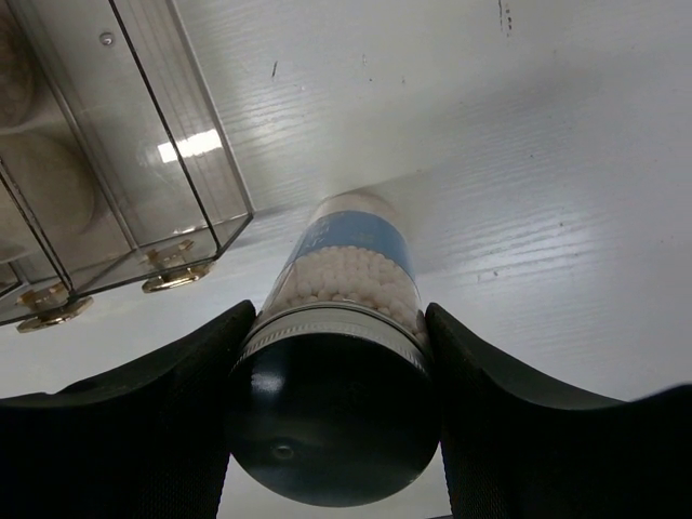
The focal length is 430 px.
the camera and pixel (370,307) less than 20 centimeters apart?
Yes
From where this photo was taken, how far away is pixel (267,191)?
24.3 centimeters
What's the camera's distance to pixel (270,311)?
12.0 centimeters
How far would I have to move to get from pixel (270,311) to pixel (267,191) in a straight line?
13.6 centimeters
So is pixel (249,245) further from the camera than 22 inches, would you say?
No
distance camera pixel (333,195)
24.2 centimeters
